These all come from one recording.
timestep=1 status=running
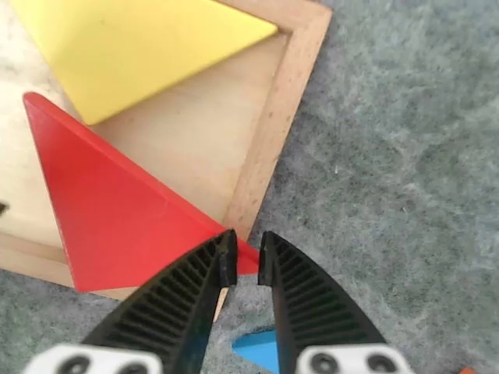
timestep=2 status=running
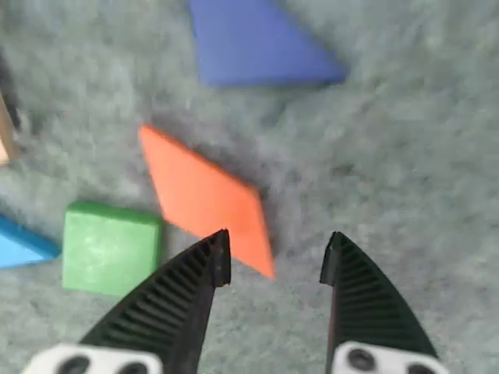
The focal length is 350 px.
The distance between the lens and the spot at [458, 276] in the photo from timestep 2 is 148 mm.
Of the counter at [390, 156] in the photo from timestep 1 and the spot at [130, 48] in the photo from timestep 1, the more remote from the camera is the counter at [390, 156] in the photo from timestep 1.
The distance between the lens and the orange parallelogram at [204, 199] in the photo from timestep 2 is 127 mm.
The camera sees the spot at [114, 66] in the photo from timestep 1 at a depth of 108 mm.
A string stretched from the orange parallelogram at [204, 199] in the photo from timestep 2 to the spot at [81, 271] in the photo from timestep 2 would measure 58 mm.
